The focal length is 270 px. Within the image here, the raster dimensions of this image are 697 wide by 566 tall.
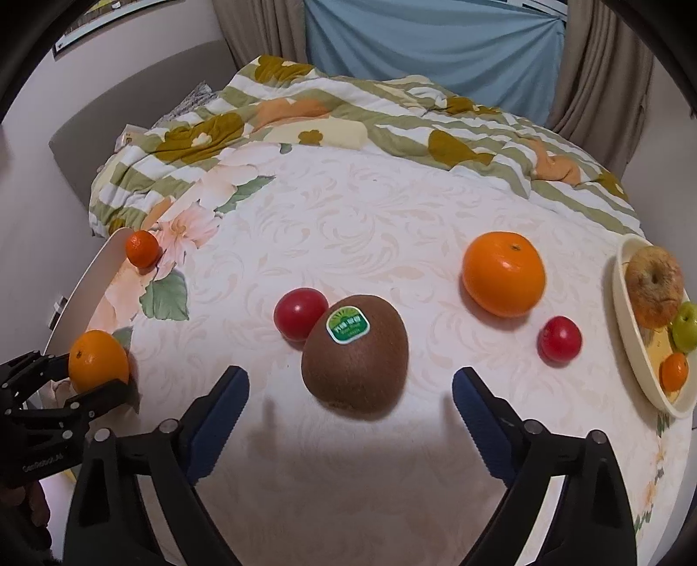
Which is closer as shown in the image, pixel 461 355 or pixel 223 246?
pixel 461 355

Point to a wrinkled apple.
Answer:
(654, 292)

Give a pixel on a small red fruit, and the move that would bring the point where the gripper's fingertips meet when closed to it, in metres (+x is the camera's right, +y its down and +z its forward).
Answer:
(560, 338), offset (0.131, -0.011, -0.001)

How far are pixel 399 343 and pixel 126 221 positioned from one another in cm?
90.6

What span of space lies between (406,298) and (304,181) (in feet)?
0.52

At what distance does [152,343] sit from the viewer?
16.5 centimetres

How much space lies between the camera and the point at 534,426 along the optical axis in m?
0.06

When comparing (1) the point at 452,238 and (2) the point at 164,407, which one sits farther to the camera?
(1) the point at 452,238

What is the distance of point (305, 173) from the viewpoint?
252 mm

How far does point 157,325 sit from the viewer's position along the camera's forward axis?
173 mm

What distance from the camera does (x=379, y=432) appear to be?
0.430 ft

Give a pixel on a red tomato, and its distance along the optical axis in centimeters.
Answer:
(301,314), 14.4 centimeters

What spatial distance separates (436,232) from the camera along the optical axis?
0.660 feet

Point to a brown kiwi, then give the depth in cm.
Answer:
[355, 353], 11.5 cm

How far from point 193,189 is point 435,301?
28.8cm

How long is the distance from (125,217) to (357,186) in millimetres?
821

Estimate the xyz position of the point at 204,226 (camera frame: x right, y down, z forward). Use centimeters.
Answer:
(-13.9, -6.9, 22.5)

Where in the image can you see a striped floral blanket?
(349, 113)

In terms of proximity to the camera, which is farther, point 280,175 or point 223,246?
point 280,175

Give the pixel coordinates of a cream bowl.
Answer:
(627,322)

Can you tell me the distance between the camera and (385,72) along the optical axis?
1.03 meters

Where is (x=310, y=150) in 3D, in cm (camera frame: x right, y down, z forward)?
(-4.6, -17.5, 28.0)

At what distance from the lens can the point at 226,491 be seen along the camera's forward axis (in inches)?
4.47
